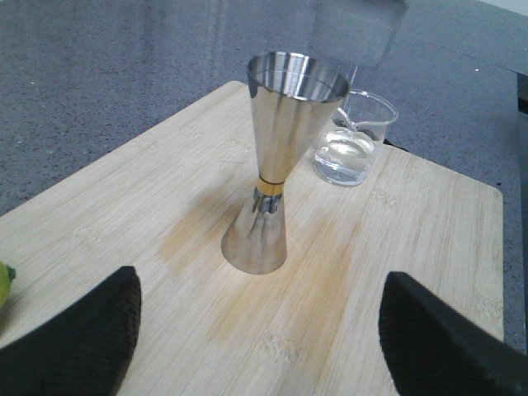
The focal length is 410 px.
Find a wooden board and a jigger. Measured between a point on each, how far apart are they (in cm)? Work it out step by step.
Wooden board: at (153, 206), depth ≈ 26.0 cm
Jigger: at (279, 107), depth ≈ 16.7 cm
Gap across the image ≈ 9.0 cm
Depth gap = 26.0 - 16.7 = 9.3 cm
Total distance = √(gap across the image² + depth gap²) = √(9.0² + 9.3²) = 12.9 cm
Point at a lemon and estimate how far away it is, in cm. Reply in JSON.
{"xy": [8, 272], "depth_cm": 17.7}
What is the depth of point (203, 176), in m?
0.294
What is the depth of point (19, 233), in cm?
22.2
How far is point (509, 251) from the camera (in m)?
0.324
